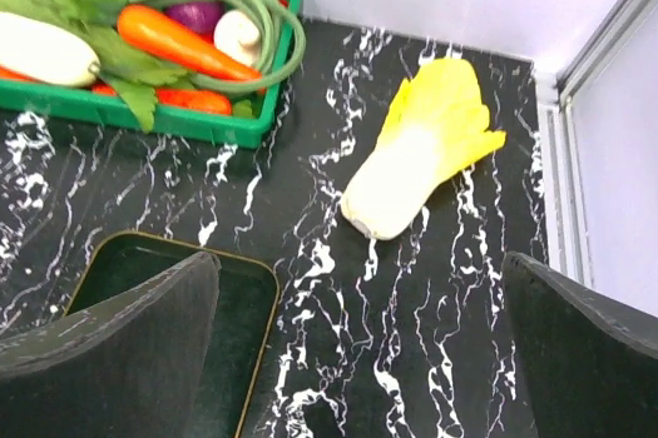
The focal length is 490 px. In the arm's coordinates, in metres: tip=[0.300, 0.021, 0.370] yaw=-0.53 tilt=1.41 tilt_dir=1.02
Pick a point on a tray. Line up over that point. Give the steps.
Tray: pixel (127, 258)
Where the gripper would land: (313, 419)
Error right in the image ~ -0.195 m
Error up in the image ~ 0.145 m
Image right, in the arm's axes = (cos(yaw), sin(yaw)) = (cos(-0.53), sin(-0.53)) = (0.863, -0.506)
Image up, in the arm's axes = (-sin(yaw), cos(yaw)) = (0.506, 0.863)
Move = error right * image right + error up * image up = -0.195 * (0.863, -0.506) + 0.145 * (0.506, 0.863) = (-0.095, 0.224) m
New position = tip + move = (0.300, 0.021) + (-0.095, 0.224) = (0.205, 0.245) m
Distance to move = sqrt((-0.095)**2 + 0.224**2) = 0.243 m
Already lined up (within 0.02 m)? 0.243 >= 0.02, so no
